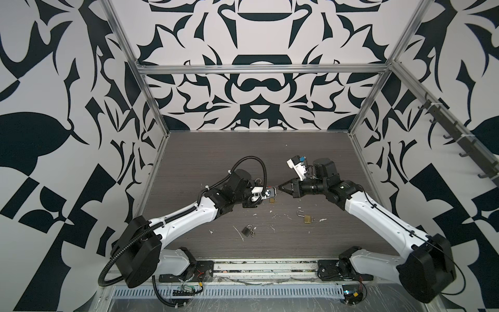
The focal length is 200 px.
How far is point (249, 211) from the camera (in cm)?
91.1
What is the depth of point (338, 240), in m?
0.844
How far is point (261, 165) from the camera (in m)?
0.633
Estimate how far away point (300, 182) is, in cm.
69.9
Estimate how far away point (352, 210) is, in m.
0.556
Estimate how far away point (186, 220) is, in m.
0.496
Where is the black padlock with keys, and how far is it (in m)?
(248, 231), 0.850 m
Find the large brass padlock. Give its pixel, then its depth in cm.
(307, 218), 88.2 cm
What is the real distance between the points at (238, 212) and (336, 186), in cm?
47.9
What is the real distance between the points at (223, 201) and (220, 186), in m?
0.070
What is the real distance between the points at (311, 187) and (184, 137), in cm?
87.7
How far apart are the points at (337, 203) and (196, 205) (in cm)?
41.7
